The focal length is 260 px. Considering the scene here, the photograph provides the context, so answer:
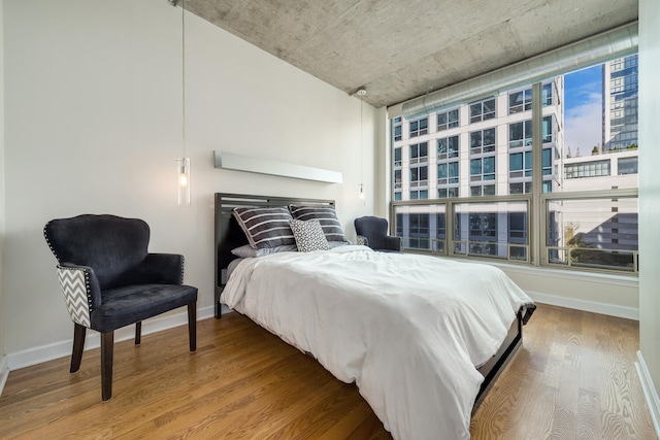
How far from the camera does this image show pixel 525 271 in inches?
130

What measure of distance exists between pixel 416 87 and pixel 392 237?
2270mm

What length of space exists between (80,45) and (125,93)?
382 mm

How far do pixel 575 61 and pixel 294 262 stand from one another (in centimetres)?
357

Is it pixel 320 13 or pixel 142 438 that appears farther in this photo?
pixel 320 13

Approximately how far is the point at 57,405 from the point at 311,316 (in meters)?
1.41

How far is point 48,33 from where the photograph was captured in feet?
6.21

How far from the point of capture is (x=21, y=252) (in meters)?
1.80

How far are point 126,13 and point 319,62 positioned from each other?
1941 millimetres

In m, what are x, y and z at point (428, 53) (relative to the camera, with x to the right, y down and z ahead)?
(1.15, -1.95, 3.09)

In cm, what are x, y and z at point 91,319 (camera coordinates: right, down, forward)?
(-132, 55, 147)

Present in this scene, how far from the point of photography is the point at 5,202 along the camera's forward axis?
174 cm

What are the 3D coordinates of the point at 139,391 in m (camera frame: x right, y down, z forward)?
(-1.09, 0.98, 1.52)

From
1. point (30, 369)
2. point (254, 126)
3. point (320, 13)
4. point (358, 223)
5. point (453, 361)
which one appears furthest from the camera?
point (358, 223)

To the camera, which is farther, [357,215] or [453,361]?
[357,215]

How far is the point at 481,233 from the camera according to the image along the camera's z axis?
383 centimetres

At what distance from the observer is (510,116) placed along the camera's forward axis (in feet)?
11.6

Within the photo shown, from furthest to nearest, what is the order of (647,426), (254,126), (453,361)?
(254,126) → (647,426) → (453,361)

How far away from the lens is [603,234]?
115 inches

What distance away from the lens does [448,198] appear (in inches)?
161

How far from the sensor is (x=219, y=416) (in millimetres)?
1324

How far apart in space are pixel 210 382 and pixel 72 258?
3.93 feet

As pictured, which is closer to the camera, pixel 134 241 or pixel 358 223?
pixel 134 241
